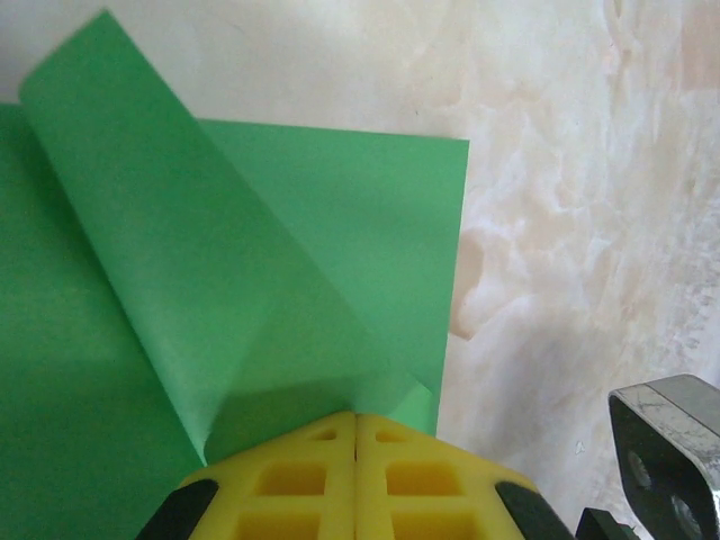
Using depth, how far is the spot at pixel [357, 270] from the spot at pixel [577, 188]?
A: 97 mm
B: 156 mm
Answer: A
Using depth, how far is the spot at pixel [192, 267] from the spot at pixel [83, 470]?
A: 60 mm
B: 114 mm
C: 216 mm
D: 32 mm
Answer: D
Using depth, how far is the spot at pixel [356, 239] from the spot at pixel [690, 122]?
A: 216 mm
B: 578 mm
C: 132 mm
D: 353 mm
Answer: A
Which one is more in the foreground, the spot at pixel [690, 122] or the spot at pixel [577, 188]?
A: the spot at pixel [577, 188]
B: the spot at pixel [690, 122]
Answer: A
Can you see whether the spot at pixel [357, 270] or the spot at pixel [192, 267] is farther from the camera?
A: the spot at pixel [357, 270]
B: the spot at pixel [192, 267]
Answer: A
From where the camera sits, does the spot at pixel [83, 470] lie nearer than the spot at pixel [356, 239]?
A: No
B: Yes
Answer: B
